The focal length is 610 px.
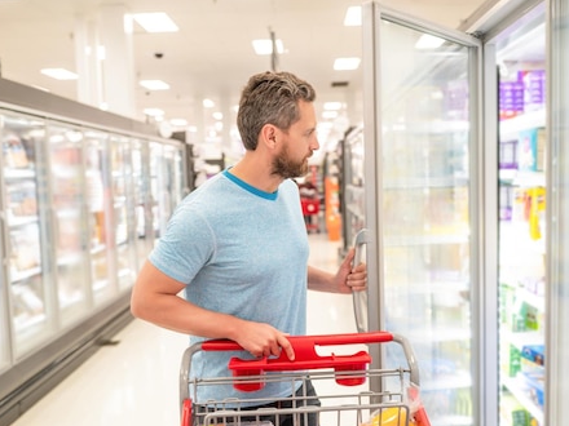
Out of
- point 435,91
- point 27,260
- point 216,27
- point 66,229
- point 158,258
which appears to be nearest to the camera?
point 158,258

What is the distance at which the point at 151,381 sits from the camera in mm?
4730

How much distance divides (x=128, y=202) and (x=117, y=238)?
0.69 metres

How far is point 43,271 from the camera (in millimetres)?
5043

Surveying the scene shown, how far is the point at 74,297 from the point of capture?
5972 millimetres

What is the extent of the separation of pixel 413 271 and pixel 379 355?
2.58 feet

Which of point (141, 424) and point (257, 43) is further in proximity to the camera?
point (257, 43)

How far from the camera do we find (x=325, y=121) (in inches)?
1013

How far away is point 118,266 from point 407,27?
5.58 m

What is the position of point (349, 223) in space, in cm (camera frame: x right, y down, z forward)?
(109, 18, 1021)

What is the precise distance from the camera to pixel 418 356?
2.78 meters

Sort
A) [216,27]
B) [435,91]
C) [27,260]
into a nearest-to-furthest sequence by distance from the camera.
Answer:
[435,91], [27,260], [216,27]

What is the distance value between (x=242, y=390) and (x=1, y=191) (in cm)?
319

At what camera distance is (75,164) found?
5742 millimetres

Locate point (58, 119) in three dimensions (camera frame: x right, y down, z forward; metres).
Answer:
(-1.83, -0.76, 5.07)

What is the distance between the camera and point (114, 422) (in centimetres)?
396

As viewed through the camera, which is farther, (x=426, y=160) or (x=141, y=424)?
(x=141, y=424)

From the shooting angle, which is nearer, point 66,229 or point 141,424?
point 141,424

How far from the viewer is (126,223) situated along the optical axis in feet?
24.8

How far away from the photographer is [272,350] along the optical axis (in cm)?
145

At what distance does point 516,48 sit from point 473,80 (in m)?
0.30

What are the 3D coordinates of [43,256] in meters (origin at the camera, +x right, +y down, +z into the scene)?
(-1.96, 0.35, 5.06)

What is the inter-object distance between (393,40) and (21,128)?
3663mm
